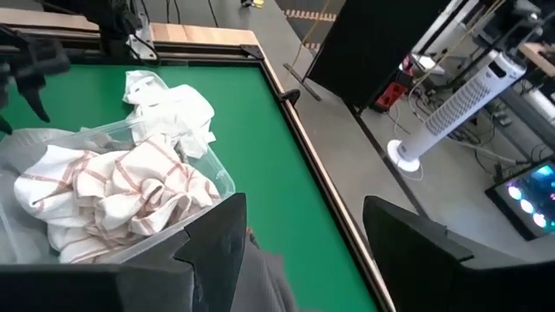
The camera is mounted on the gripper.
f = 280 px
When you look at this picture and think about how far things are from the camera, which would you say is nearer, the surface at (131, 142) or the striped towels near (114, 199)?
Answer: The striped towels near (114, 199)
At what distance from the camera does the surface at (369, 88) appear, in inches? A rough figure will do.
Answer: Roughly 85 inches
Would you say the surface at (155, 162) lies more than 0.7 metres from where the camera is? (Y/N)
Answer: N
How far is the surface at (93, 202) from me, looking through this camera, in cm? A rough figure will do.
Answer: Roughly 38 centimetres
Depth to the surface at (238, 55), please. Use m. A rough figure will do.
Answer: Roughly 0.83 metres
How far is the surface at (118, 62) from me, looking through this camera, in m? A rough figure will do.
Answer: Roughly 0.65 metres
